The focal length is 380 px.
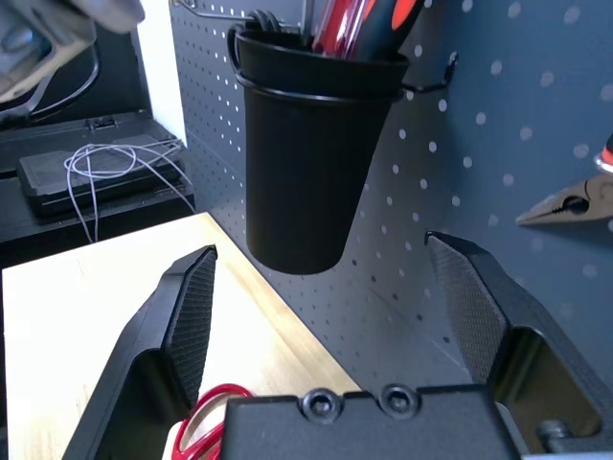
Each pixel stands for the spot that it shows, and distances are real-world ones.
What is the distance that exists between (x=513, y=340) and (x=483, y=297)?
1.2 cm

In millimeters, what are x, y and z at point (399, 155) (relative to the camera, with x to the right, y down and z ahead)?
(69, -52, 266)

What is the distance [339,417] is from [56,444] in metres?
0.367

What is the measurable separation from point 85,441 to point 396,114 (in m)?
0.246

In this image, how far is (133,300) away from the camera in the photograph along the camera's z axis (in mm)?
465

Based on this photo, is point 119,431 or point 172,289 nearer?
point 119,431

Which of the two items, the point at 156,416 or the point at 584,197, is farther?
the point at 584,197

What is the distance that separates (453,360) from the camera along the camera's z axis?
290 millimetres

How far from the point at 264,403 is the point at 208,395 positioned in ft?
1.114

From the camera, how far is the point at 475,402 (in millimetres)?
62

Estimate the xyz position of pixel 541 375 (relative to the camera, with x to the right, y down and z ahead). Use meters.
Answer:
(0.049, 0.029, 0.076)

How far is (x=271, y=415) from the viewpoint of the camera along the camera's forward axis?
6.1 cm

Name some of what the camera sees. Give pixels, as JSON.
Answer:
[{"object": "red screwdriver", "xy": [339, 20]}]

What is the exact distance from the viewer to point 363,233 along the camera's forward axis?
32.3 centimetres

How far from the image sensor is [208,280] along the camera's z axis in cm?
11.9

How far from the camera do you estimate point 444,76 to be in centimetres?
22.0

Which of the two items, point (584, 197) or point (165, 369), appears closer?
point (165, 369)

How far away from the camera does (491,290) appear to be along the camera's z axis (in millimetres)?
88
